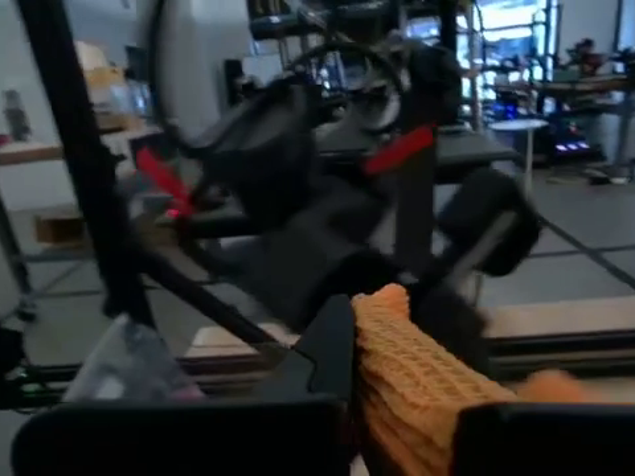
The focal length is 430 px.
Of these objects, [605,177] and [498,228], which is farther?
[605,177]

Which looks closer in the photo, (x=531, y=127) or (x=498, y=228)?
(x=498, y=228)

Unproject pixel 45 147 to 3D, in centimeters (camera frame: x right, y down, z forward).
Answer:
(-139.0, -46.2, 215.1)

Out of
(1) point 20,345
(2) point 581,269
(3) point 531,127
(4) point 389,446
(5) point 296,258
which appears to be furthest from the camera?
(3) point 531,127

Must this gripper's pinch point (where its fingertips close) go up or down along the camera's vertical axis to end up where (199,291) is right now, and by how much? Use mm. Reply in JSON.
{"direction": "down", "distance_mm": 49}

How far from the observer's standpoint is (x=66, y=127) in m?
0.451

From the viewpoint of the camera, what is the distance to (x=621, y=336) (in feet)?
1.892

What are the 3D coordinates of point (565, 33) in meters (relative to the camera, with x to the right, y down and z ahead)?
(2.502, -2.063, 4.347)

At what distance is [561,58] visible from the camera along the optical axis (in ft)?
14.371

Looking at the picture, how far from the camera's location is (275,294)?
0.598 ft

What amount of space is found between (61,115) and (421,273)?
1.386 ft

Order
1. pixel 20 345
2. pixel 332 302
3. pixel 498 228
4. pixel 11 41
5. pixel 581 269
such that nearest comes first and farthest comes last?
1. pixel 332 302
2. pixel 498 228
3. pixel 20 345
4. pixel 581 269
5. pixel 11 41

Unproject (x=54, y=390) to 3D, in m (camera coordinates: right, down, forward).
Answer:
(-0.383, 0.223, 0.612)

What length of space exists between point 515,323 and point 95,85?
113.33 inches

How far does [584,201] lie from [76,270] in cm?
389.8

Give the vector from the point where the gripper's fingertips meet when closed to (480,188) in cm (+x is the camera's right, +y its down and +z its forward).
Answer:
(6.9, -4.3, 9.5)

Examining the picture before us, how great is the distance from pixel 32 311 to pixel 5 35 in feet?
8.695

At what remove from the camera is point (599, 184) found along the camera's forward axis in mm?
3674

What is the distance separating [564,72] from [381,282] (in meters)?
5.059

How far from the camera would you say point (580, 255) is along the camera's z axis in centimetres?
253.4

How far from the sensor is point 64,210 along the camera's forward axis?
8.202 feet

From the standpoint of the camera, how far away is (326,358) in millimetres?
71

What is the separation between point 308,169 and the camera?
230mm

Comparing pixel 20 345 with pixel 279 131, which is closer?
pixel 279 131

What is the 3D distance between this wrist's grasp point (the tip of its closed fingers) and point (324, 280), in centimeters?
6.8

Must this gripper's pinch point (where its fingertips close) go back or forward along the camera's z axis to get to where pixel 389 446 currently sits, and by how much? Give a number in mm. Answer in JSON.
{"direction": "back", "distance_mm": 36}

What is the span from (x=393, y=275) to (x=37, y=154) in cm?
245.0
